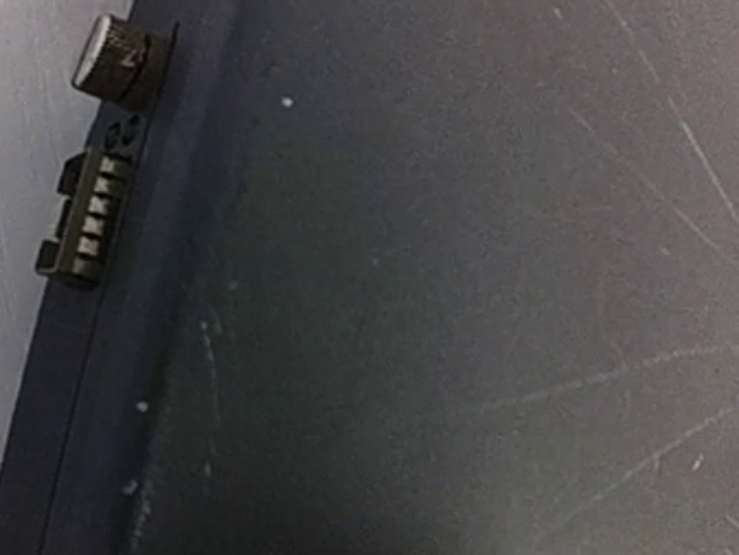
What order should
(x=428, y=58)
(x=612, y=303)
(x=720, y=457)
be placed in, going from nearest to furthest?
(x=428, y=58)
(x=612, y=303)
(x=720, y=457)

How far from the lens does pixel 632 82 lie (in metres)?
0.118

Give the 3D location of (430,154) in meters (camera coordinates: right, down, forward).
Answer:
(0.007, -0.014, 0.085)

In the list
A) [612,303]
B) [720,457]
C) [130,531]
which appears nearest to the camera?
[130,531]

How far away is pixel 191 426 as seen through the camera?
65 mm

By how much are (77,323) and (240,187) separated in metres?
0.027

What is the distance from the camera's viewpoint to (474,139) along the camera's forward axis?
0.091m

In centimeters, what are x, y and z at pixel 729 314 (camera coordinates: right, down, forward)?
(7.7, 0.7, 14.8)

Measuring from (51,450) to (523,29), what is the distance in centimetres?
8.1

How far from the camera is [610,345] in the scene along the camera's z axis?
0.112 meters

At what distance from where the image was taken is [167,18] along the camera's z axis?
86 millimetres

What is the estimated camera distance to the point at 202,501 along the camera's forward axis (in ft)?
0.215

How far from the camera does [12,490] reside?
3.23 inches

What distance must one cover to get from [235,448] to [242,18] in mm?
42

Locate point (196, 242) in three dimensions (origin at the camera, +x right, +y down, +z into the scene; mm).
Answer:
(-16, -3, 66)

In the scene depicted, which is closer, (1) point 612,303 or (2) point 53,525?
(2) point 53,525

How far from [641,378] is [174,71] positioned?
0.288 ft

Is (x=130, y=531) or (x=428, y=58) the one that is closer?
(x=130, y=531)

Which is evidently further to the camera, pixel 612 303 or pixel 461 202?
pixel 612 303

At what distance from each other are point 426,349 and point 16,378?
55 mm

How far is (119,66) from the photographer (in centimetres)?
7.9

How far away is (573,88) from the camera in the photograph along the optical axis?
0.106 meters

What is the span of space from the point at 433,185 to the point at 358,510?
0.121 feet
